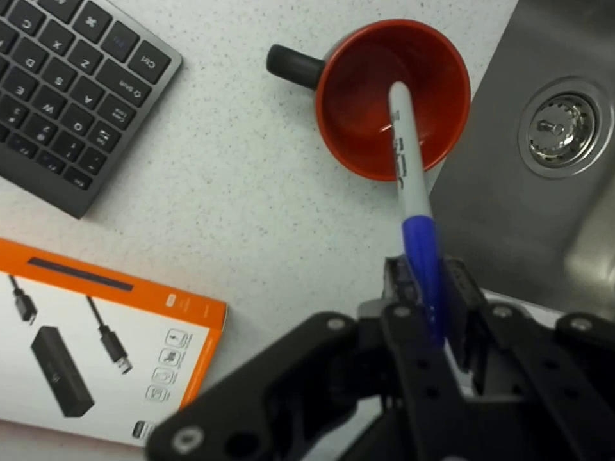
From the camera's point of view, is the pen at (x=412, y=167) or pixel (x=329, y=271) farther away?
pixel (x=329, y=271)

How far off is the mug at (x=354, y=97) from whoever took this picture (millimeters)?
336 mm

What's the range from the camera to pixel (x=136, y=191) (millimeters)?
358 mm

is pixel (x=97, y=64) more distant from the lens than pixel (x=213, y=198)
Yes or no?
no

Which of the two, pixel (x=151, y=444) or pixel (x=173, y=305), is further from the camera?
pixel (x=173, y=305)

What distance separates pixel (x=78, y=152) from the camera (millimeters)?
325 mm

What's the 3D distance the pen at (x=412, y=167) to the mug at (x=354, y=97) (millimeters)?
160 mm

